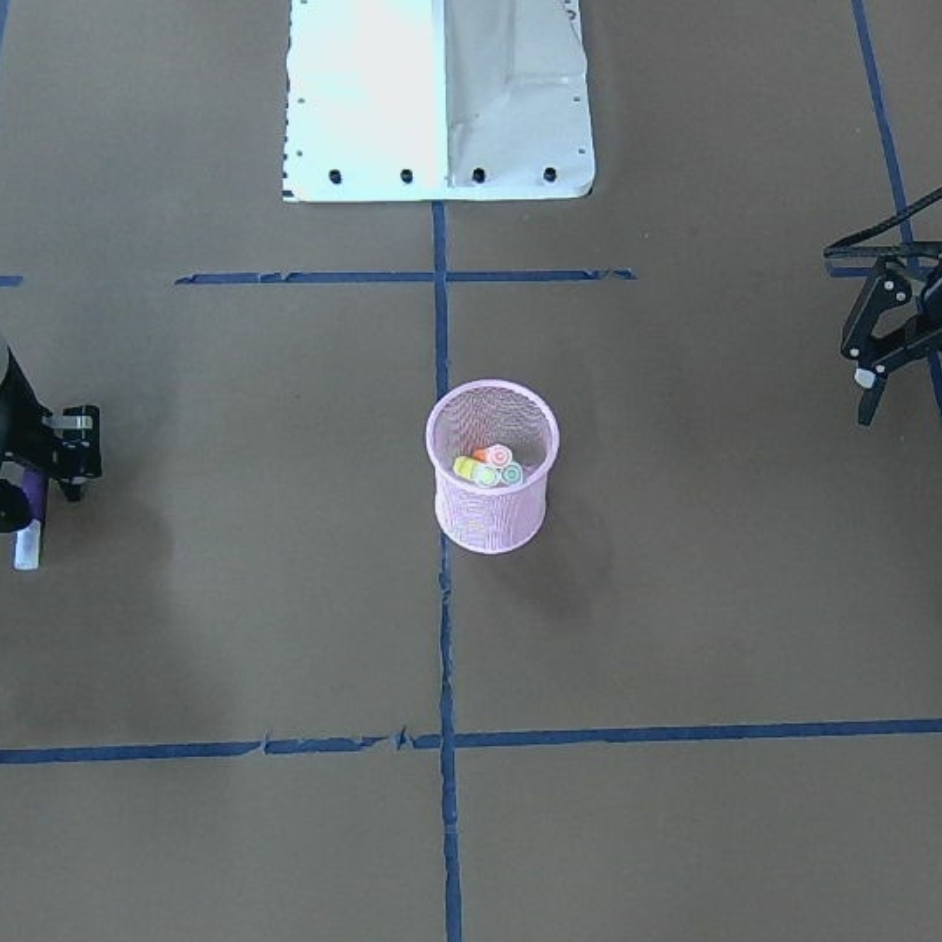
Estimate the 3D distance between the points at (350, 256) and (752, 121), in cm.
38.2
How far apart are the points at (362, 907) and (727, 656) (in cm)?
31.1
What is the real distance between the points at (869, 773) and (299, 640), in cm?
41.1
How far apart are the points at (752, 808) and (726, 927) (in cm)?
8.2
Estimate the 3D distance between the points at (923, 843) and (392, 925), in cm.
36.1
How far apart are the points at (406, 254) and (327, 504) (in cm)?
24.3
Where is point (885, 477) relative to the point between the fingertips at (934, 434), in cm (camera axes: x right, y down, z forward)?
1.8, 1.1, 16.8
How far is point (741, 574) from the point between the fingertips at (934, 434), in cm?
18.4
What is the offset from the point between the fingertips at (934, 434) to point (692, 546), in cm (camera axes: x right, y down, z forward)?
-13.4, 6.5, 14.0
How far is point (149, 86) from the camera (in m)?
1.07
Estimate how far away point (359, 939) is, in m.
0.78
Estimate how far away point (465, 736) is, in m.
0.84
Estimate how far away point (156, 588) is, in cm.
87.3
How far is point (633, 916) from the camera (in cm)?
79.1
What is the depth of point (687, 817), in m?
0.82
